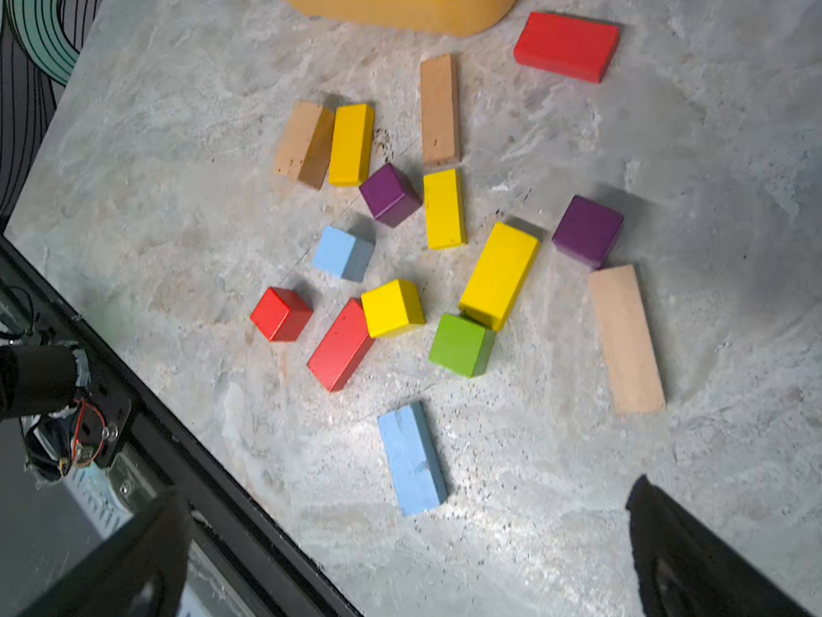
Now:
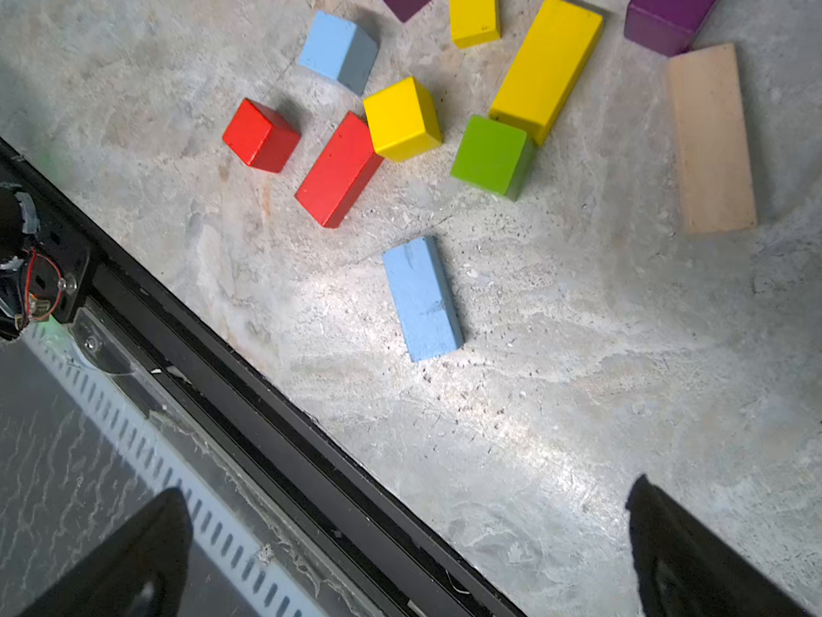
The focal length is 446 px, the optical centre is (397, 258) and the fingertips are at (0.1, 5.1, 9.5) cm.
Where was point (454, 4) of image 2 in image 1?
[429, 220]
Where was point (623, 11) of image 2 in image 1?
[552, 233]
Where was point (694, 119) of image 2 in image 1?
[611, 319]
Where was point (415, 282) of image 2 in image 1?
[405, 444]
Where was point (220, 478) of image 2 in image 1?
out of view
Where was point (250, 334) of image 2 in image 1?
[266, 483]
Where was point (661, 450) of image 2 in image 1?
[617, 603]
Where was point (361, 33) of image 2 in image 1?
[360, 241]
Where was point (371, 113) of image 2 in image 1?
[366, 305]
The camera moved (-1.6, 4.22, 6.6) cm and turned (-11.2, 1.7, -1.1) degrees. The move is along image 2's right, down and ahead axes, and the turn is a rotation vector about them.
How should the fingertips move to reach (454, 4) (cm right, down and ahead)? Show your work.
In image 1: (429, 220)
Lens distortion: small, but non-square pixels can throw off triangulation
Depth: about 23.8 cm
Right of the camera: about 3.0 cm
Down from the camera: about -12.6 cm
Offset = (right, down, depth) - fingertips = (3.0, -12.6, 23.8) - (0.1, 5.1, 9.5) = (2.9, -17.7, 14.3) cm
Is that point where the fingertips would close? no
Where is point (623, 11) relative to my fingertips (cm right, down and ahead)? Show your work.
In image 1: (552, 233)
Lens distortion: small, but non-square pixels can throw off triangulation
Depth: about 22.0 cm
Right of the camera: about 11.1 cm
Down from the camera: about -11.3 cm
Offset = (right, down, depth) - fingertips = (11.1, -11.3, 22.0) - (0.1, 5.1, 9.5) = (11.0, -16.4, 12.5) cm
Is that point where the fingertips would close? no
